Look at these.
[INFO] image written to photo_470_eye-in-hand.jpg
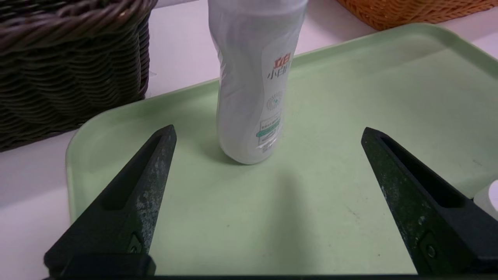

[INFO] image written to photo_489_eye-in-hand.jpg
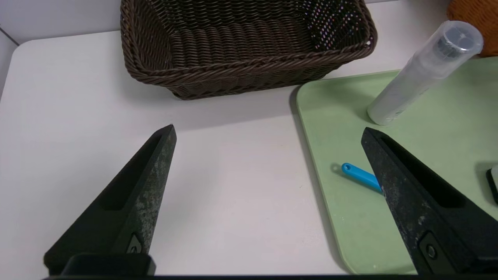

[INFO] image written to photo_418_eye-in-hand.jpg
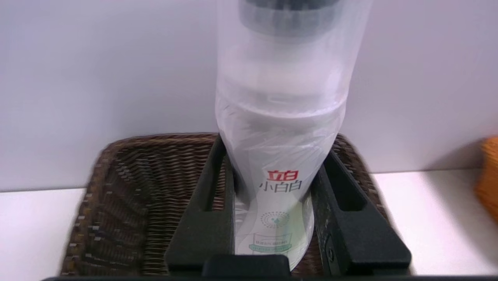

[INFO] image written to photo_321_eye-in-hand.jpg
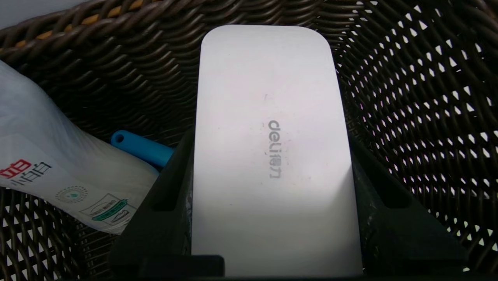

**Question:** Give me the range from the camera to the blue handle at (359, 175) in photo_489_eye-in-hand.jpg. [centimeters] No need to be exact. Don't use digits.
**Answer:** Thirty-one centimetres.

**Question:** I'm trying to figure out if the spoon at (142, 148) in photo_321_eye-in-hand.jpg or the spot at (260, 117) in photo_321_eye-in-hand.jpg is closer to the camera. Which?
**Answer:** The spot at (260, 117) in photo_321_eye-in-hand.jpg.

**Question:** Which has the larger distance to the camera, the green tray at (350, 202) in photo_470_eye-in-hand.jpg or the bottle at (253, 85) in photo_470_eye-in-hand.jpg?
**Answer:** The green tray.

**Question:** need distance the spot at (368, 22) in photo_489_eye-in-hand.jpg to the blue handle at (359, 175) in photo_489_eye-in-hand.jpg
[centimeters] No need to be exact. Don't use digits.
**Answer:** Nineteen centimetres.

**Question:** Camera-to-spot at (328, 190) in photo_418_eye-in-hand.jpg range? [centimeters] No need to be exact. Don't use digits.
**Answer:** Eleven centimetres.

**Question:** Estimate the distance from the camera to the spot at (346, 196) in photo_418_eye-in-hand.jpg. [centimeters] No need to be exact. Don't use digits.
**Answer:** Eleven centimetres.

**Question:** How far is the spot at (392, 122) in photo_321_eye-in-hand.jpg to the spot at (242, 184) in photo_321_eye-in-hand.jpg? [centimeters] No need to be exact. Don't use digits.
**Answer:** Twelve centimetres.

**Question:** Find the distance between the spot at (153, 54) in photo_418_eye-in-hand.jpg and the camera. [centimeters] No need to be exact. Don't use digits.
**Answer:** Twenty-three centimetres.

